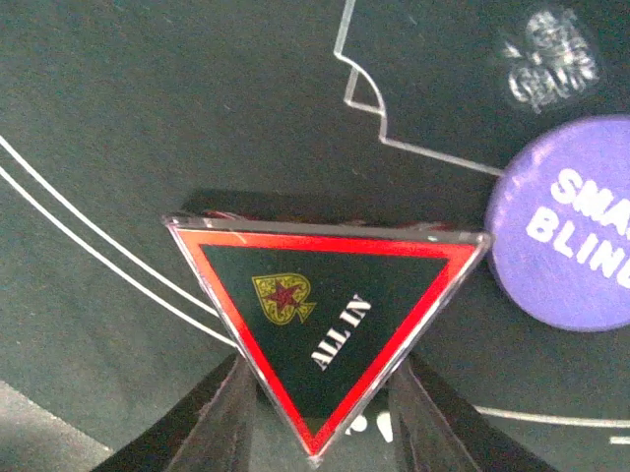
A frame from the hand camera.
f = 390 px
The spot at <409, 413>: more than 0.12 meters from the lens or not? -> No.
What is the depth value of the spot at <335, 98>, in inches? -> 3.2 inches.
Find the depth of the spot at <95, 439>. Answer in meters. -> Looks like 0.103 meters.
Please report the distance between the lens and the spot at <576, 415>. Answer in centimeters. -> Roughly 9.6 centimeters from the viewpoint.
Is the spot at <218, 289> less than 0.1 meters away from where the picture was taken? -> Yes.
